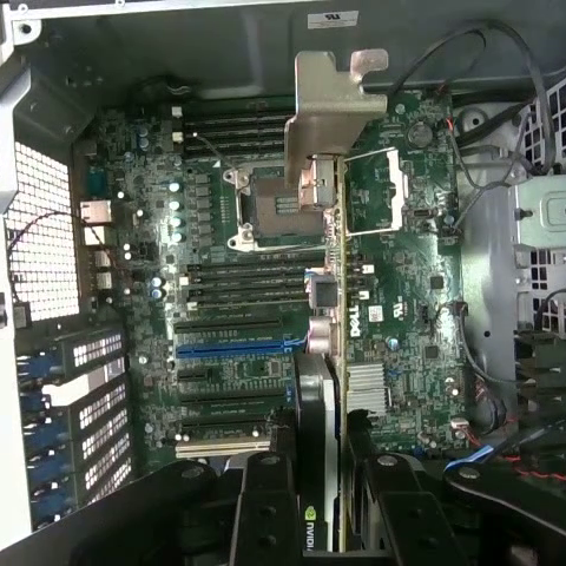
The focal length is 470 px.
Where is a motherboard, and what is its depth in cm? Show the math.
Location: (215, 270)
Edges: (95, 293), (458, 266)
Size in the image = √((458 - 95)² + (293 - 266)²) = 364 px
True size ≈ 30.5 cm
Depth = focal length × true size / size in the image = 470 × 30.5 / 364 = 39.4 cm
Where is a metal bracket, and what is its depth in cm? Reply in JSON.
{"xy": [560, 211], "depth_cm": 31.4}
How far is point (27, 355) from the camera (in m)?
0.275
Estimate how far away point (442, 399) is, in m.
0.397
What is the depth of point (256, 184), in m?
0.388
